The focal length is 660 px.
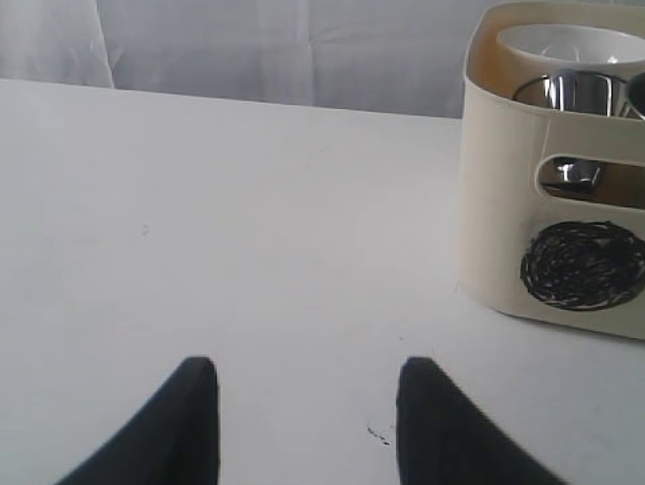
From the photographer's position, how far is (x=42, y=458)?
0.327 metres

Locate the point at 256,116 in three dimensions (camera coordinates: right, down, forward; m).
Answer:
(-0.072, -0.137, 0.713)

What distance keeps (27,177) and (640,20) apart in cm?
52.4

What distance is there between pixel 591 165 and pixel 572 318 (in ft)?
0.322

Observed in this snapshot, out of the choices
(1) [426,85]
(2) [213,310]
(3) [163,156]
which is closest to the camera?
(2) [213,310]

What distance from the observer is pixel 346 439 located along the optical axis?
1.119 ft

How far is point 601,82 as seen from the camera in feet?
1.446

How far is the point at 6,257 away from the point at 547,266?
14.52 inches

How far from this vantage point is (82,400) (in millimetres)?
360

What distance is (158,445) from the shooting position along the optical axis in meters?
0.086

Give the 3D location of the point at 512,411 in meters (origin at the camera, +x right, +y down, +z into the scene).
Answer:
(0.101, 0.090, 0.361)

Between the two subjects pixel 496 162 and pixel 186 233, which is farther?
pixel 186 233

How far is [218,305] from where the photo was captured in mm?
433

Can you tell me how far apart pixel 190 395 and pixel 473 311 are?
353mm

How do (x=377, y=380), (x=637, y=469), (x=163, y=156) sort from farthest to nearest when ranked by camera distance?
(x=163, y=156) > (x=377, y=380) > (x=637, y=469)

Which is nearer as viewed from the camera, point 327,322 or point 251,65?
point 327,322

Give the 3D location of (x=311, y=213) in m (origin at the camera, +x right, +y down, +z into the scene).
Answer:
(-0.009, -0.024, 0.538)

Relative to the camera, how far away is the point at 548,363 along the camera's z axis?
394 mm

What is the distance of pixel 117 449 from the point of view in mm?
85

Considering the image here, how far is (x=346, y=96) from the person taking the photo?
0.773m

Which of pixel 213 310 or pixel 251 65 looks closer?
pixel 213 310

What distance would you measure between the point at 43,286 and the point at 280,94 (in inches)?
16.64

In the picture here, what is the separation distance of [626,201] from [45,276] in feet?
1.214
